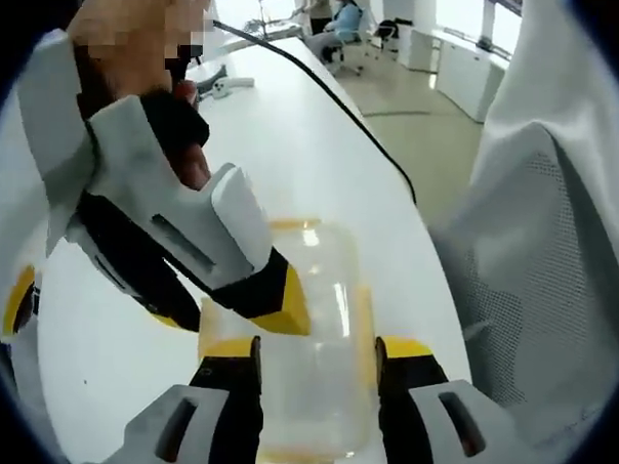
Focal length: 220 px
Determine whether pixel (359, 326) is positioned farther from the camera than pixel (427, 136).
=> no
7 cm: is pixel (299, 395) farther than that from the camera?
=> yes
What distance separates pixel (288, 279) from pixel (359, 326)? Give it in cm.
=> around 13.2 cm
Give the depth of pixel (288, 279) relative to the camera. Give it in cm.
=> around 8.6 cm
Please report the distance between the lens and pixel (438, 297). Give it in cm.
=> around 18.6 cm
